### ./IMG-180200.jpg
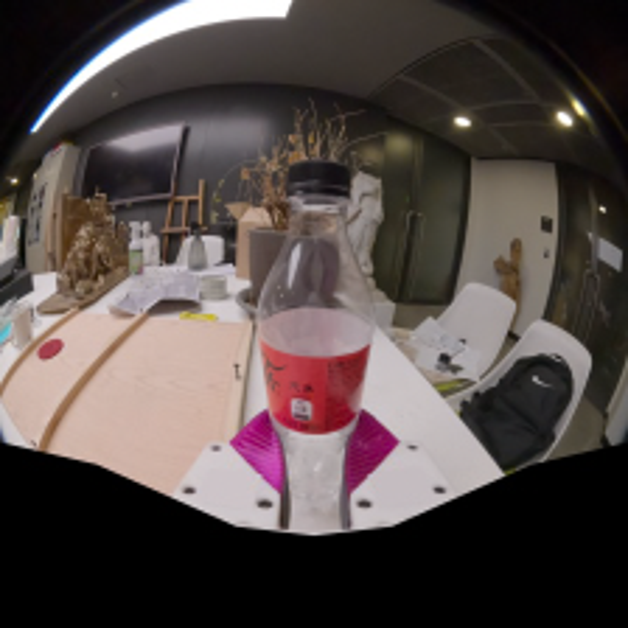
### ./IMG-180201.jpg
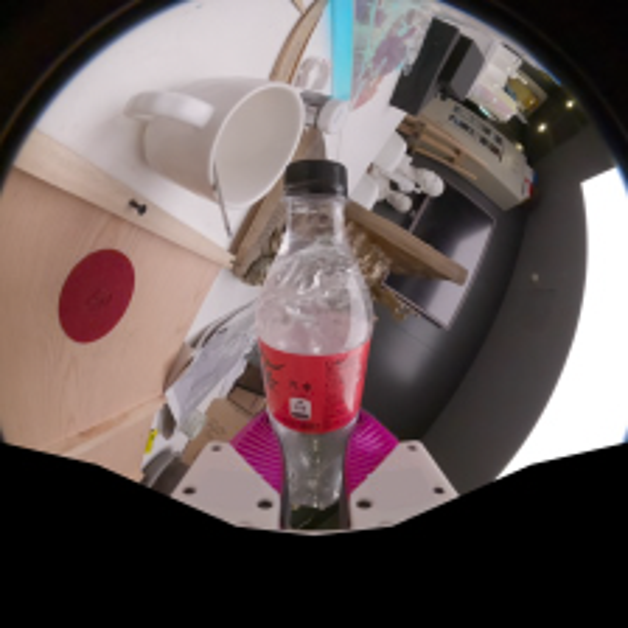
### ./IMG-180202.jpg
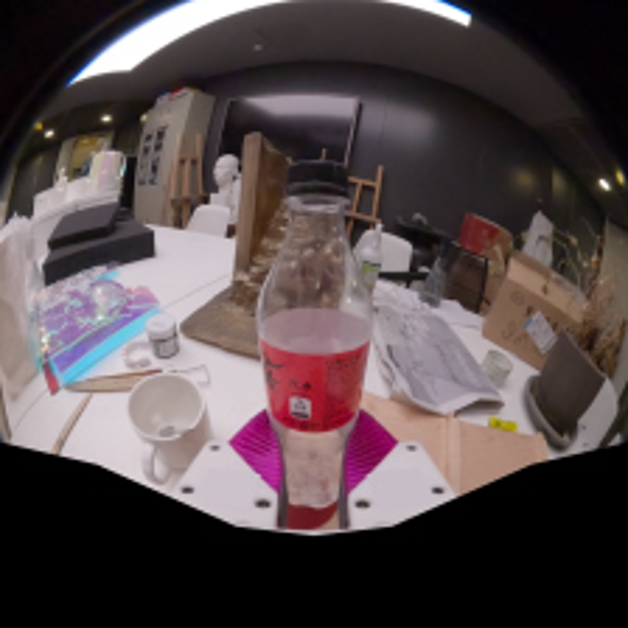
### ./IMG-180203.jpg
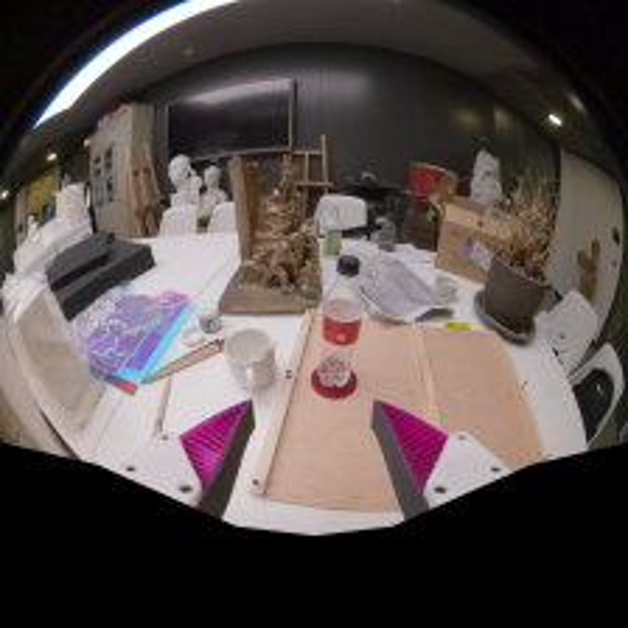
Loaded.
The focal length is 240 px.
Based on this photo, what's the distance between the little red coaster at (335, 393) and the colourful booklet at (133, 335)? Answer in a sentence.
In the real scene, the little red coaster at (335, 393) and the colourful booklet at (133, 335) are separated by 0.5m, point to point.
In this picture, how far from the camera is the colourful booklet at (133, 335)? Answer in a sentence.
The photo places the colourful booklet at (133, 335) at a depth of 0.5m.
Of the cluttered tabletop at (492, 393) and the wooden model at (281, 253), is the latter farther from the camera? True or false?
true
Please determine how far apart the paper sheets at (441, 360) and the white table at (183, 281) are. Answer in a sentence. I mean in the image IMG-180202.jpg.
The distance of the paper sheets at (441, 360) from the white table at (183, 281) is about 0.7m.
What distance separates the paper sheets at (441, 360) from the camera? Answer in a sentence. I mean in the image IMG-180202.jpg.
The z-distance from the camera to the paper sheets at (441, 360) is 0.5m.
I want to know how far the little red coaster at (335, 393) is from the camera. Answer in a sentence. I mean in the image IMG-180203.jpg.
The little red coaster at (335, 393) sits 0.4m from the camera.
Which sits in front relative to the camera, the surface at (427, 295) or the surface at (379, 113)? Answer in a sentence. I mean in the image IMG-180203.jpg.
The nearer to the camera, of the surface at (427, 295) and the surface at (379, 113), is the surface at (427, 295).
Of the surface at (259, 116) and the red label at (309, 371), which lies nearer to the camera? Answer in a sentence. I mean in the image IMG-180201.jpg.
Of the two, the surface at (259, 116) and the red label at (309, 371), the one nearest the camera is the red label at (309, 371).
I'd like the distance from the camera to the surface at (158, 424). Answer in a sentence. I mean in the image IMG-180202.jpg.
As far as I can tell, the surface at (158, 424) is 0.2m from the camera.
